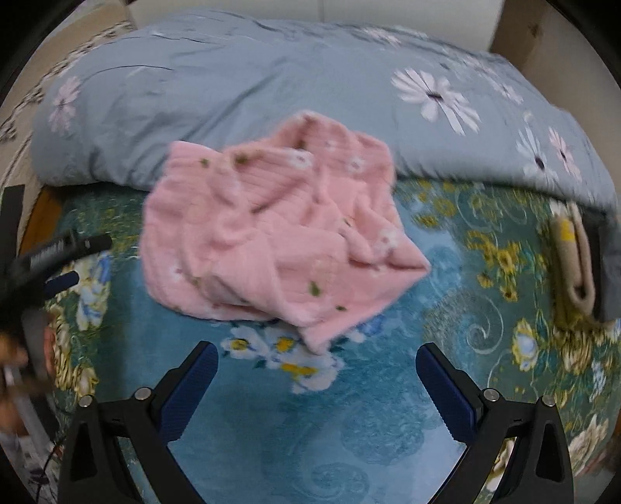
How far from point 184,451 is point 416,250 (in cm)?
44.5

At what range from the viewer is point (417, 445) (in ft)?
0.83

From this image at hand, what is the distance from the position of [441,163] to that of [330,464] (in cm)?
49.7

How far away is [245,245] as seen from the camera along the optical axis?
8.75 inches

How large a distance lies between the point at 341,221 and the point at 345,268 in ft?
0.19

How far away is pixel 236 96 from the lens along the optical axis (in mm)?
376

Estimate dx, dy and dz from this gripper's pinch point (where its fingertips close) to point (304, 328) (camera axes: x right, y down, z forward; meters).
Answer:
(-0.012, 0.029, 0.138)

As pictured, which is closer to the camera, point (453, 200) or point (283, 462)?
point (283, 462)

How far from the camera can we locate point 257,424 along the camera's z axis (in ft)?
0.90

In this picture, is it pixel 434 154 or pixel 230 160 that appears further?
pixel 434 154

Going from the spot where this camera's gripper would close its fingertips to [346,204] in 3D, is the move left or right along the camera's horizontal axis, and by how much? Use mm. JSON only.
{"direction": "right", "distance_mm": 39}

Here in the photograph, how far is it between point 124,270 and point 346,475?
0.51m

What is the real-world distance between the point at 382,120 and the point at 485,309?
36.0 centimetres

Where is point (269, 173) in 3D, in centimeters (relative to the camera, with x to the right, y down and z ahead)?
(-5.0, -11.1, 25.1)

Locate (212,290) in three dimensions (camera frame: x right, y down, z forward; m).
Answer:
(-0.107, 0.021, 0.238)

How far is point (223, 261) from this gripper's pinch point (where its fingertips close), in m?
0.13

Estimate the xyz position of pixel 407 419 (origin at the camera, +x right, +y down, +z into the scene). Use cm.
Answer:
(13.1, 20.7, 26.9)

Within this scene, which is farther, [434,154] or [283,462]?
[434,154]

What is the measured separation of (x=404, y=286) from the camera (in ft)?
0.90

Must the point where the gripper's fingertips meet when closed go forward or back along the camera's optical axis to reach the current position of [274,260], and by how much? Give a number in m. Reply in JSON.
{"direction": "forward", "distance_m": 0.092}

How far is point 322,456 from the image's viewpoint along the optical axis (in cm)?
25.2

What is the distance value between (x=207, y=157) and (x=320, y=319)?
0.785 ft

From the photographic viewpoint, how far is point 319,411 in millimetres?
278

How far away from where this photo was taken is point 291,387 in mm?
290

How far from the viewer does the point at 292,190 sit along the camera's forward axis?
10.32 inches
